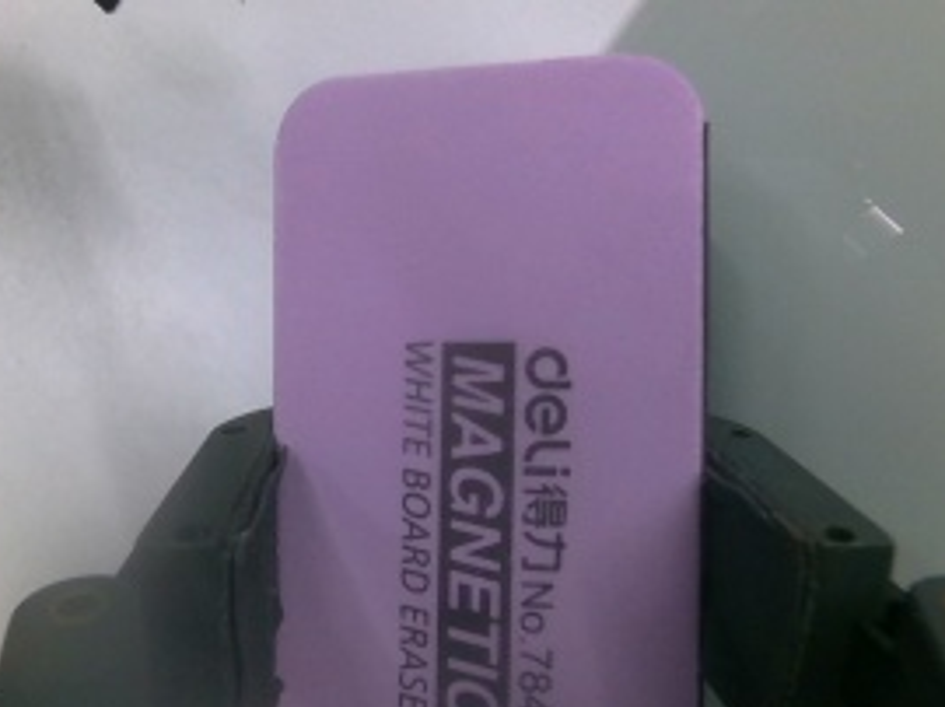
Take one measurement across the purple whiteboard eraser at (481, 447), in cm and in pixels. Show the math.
Physical span ~ 4.3 cm
Edge pixels: (284, 446), (697, 450)
Span in the image = sqrt((697 - 284)**2 + (450 - 446)**2) = 413 px
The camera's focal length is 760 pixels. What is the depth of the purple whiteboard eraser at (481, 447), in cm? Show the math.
Distance from the camera = focal length * physical span / span in the image = 760 * 4.3 / 413 = 7.9 cm
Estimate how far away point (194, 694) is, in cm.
6.9
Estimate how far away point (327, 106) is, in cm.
8.3
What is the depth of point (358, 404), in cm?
8.1
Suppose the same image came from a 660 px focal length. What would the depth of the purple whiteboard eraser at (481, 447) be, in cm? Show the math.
Distance from the camera = focal length * physical span / span in the image = 660 * 4.3 / 413 = 6.9 cm
